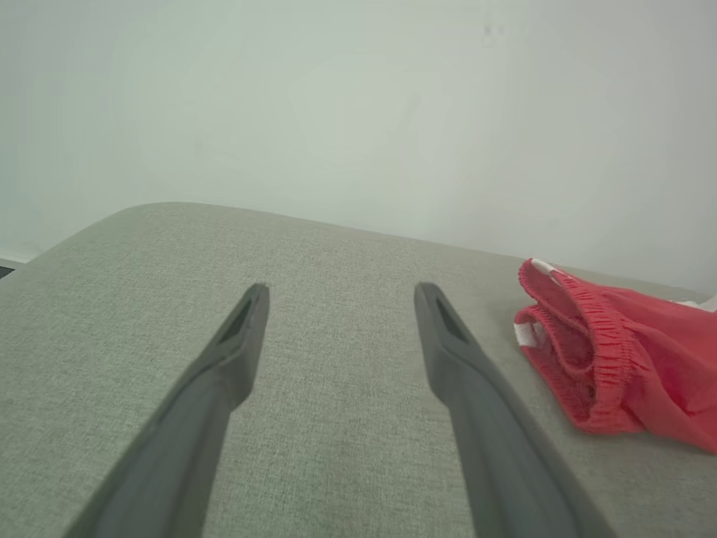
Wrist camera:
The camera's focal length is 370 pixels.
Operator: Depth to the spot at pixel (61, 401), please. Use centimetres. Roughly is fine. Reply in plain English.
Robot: From where the picture was taken, the spot at pixel (61, 401) is about 19 cm away.
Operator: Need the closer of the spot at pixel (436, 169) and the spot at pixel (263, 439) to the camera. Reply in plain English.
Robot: Of the spot at pixel (436, 169) and the spot at pixel (263, 439), nearest the camera position is the spot at pixel (263, 439).
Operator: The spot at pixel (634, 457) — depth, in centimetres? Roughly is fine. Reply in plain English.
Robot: In this image, the depth of the spot at pixel (634, 457) is roughly 21 cm.
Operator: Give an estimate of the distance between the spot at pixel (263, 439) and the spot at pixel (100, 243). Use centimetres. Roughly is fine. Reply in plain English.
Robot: Measured in 3D, the distance from the spot at pixel (263, 439) to the spot at pixel (100, 243) is 29 cm.
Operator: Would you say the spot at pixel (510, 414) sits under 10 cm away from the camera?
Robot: Yes
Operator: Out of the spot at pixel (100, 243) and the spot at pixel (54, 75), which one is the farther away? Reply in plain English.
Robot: Comparing how far the spot at pixel (100, 243) and the spot at pixel (54, 75) are from the camera, the farther is the spot at pixel (54, 75).
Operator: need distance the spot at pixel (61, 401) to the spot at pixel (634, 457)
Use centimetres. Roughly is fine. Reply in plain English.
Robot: The distance of the spot at pixel (61, 401) from the spot at pixel (634, 457) is about 34 cm.
